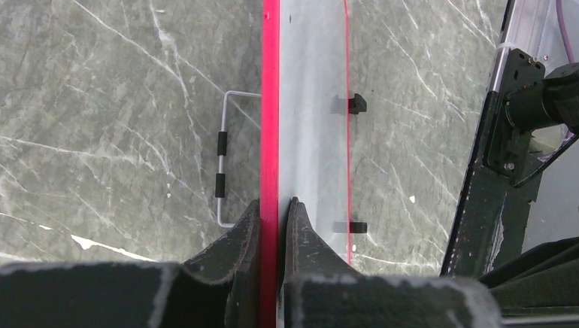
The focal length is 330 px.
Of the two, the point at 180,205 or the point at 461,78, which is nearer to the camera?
the point at 180,205

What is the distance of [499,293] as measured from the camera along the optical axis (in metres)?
0.12

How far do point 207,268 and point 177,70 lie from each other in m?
0.33

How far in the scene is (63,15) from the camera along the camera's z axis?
0.34 m

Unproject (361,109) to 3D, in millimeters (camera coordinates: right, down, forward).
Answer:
(89, -67, 401)

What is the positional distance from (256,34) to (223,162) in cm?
16.2

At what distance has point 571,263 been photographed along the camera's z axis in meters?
0.10

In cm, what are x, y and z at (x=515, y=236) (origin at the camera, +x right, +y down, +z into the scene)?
(33.2, 10.7, 46.7)

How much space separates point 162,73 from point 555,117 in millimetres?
500

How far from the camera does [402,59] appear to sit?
45.2cm

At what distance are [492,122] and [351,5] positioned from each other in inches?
10.62

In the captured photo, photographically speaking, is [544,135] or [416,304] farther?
[544,135]

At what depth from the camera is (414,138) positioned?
443 mm

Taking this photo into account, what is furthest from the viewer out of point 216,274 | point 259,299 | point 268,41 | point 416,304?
point 268,41

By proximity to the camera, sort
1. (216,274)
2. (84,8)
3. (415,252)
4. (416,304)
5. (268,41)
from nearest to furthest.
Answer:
(416,304), (216,274), (268,41), (84,8), (415,252)

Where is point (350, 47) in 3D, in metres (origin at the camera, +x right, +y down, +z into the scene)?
(0.080, -0.154, 0.430)

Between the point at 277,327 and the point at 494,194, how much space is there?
0.47 metres

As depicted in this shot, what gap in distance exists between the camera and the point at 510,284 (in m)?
0.11

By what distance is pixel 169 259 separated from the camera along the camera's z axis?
0.34 meters

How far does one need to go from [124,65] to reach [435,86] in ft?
1.32

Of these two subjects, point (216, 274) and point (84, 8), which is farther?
point (84, 8)

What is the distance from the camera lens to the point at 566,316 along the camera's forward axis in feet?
0.34

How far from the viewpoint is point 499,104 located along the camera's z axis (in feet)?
1.58
